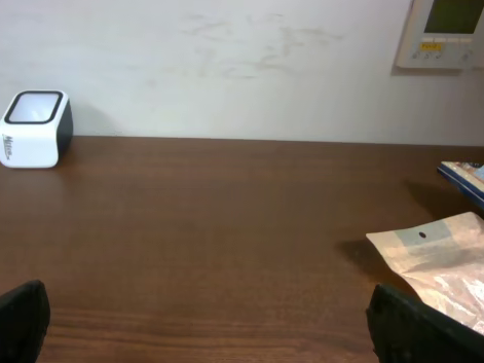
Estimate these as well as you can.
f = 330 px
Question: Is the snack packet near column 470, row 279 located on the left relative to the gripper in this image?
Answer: No

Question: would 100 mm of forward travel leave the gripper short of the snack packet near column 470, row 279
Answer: Yes

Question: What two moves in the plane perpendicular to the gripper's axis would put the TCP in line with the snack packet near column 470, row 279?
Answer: Right: 249 mm, down: 148 mm

